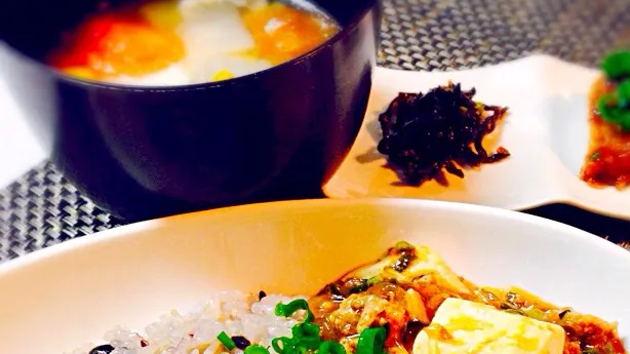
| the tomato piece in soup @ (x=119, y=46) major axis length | 4.1 cm |
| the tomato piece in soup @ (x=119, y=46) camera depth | 38.2 cm |
